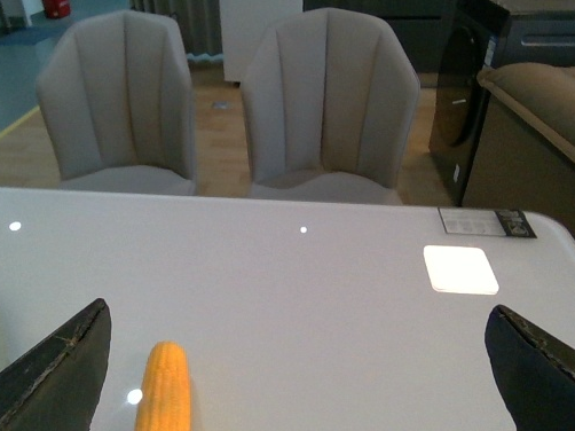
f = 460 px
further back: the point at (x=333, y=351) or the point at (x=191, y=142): the point at (x=191, y=142)
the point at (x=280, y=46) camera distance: 1.17 m
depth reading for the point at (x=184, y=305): 0.58 m
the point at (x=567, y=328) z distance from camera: 0.58 m
